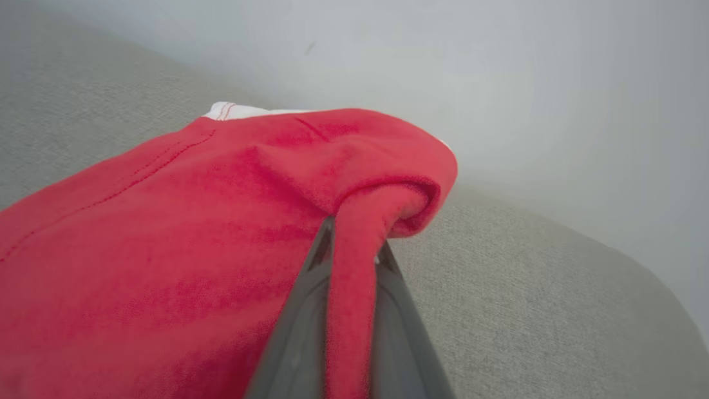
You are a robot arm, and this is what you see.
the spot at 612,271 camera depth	23cm
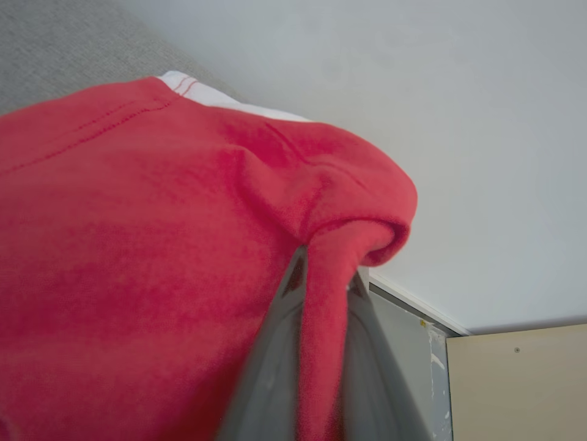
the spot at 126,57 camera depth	18cm
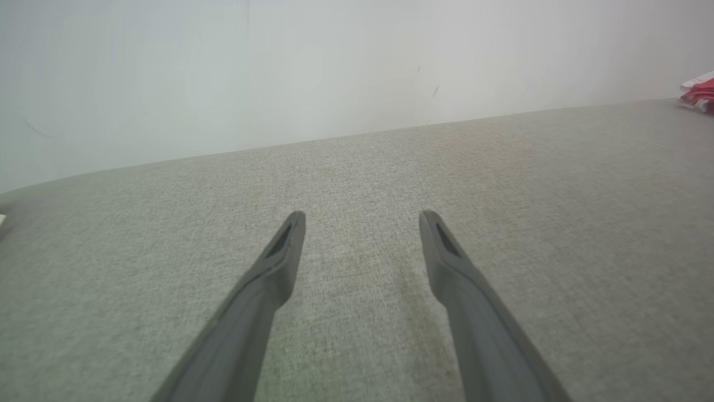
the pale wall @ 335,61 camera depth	41cm
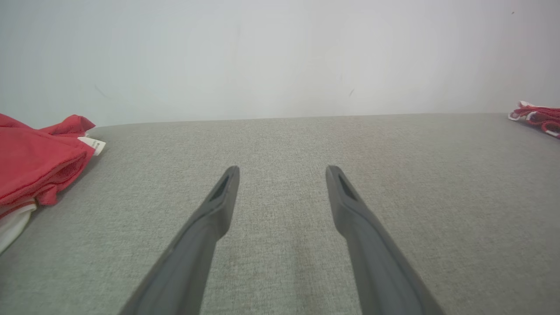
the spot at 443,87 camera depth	55cm
